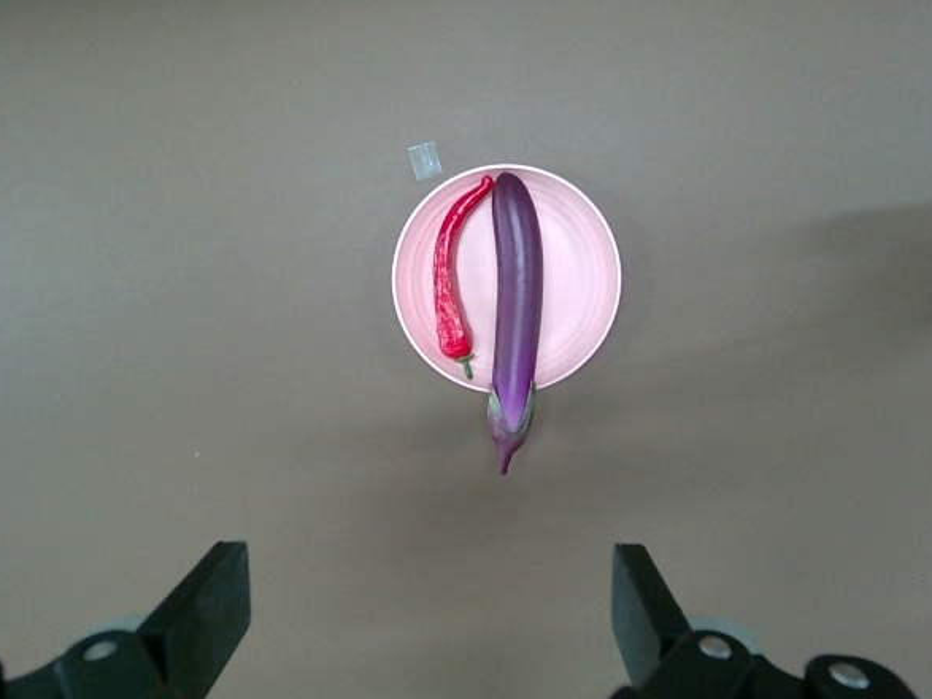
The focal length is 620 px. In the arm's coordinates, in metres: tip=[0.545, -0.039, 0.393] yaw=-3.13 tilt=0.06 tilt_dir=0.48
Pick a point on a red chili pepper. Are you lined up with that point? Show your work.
Red chili pepper: at (454, 332)
Going straight down, the gripper lands at: (484, 343)
Offset right in the picture ≈ -0.025 m
Offset up in the picture ≈ 0.012 m
Picture right, in the arm's axes = (cos(yaw), sin(yaw)) = (cos(-3.13), sin(-3.13)) = (-1.000, -0.012)
Picture up, in the arm's axes = (-sin(yaw), cos(yaw)) = (0.012, -1.000)
Move = offset right × picture right + offset up × picture up = -0.025 × (-1.000, -0.012) + 0.012 × (0.012, -1.000) = (0.025, -0.012) m
Target = tip + move = (0.545, -0.039) + (0.025, -0.012) = (0.570, -0.051) m
Length of the move = √(0.025² + (-0.012)²) = 0.028 m
Lined up (within 0.02 m)? 0.028 ≥ 0.02, so no
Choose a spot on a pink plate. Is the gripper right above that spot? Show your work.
Pink plate: at (581, 253)
Going straight down, the gripper lands at: (484, 343)
Offset right in the picture ≈ 0.087 m
Offset up in the picture ≈ 0.078 m
Picture right, in the arm's axes = (cos(yaw), sin(yaw)) = (cos(-3.13), sin(-3.13)) = (-1.000, -0.012)
Picture up, in the arm's axes = (-sin(yaw), cos(yaw)) = (0.012, -1.000)
Move = offset right × picture right + offset up × picture up = 0.087 × (-1.000, -0.012) + 0.078 × (0.012, -1.000) = (-0.086, -0.079) m
Target = tip + move = (0.545, -0.039) + (-0.086, -0.079) = (0.459, -0.118) m
Length of the move = √((-0.086)² + (-0.079)²) = 0.117 m
Lined up (within 0.02 m)? 0.117 ≥ 0.02, so no
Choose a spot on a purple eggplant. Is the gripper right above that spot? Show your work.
Purple eggplant: at (515, 215)
Going straight down, the gripper lands at: (484, 343)
Offset right in the picture ≈ 0.028 m
Offset up in the picture ≈ 0.111 m
Picture right, in the arm's axes = (cos(yaw), sin(yaw)) = (cos(-3.13), sin(-3.13)) = (-1.000, -0.012)
Picture up, in the arm's axes = (-sin(yaw), cos(yaw)) = (0.012, -1.000)
Move = offset right × picture right + offset up × picture up = 0.028 × (-1.000, -0.012) + 0.111 × (0.012, -1.000) = (-0.027, -0.111) m
Target = tip + move = (0.545, -0.039) + (-0.027, -0.111) = (0.518, -0.150) m
Length of the move = √((-0.027)² + (-0.111)²) = 0.114 m
Lined up (within 0.02 m)? 0.114 ≥ 0.02, so no
